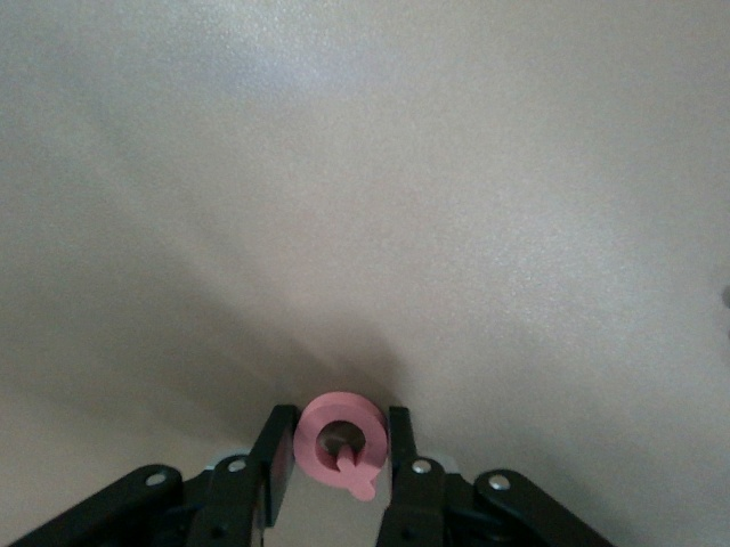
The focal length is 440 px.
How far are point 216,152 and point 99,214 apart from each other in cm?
4.3

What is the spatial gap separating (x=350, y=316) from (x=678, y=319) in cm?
11.6

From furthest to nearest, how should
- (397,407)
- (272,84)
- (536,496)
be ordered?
(397,407), (272,84), (536,496)

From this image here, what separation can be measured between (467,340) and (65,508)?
0.16 meters

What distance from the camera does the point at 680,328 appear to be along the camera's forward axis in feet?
0.51

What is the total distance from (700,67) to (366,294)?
0.13 meters

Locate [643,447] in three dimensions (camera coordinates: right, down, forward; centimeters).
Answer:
(10.3, 6.3, 16.4)

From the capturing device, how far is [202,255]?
144 mm

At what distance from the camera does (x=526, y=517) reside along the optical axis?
0.315 ft

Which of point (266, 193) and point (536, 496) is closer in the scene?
point (536, 496)

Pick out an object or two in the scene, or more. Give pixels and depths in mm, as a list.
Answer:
- pink letter (338, 441): 154 mm

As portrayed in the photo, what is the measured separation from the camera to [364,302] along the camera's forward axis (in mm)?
149

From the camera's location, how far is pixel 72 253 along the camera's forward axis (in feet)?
0.47

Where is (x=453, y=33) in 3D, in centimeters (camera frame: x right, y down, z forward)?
(2.6, -7.5, 13.5)

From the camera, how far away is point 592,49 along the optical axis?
137 mm

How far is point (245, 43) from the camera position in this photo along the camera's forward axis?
0.435ft

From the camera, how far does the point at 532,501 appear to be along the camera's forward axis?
10.2 cm

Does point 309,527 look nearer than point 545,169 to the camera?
No
